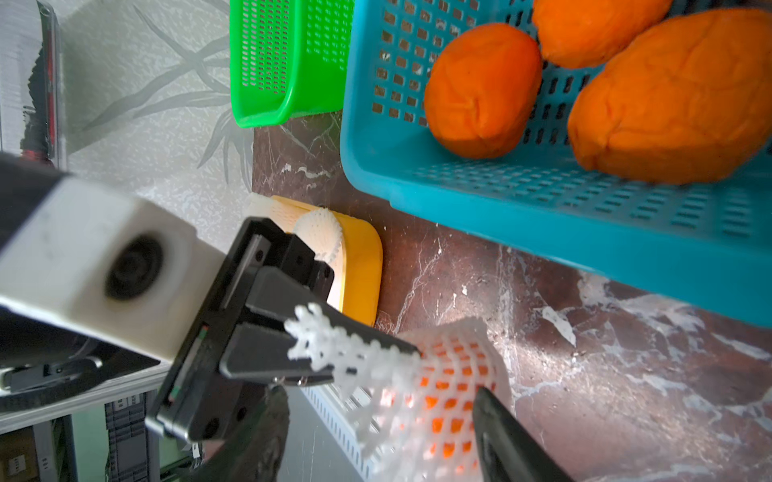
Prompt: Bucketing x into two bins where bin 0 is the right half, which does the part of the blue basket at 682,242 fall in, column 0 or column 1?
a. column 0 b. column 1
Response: a. column 0

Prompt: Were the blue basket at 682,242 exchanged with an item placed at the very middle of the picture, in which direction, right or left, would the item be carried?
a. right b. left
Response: a. right

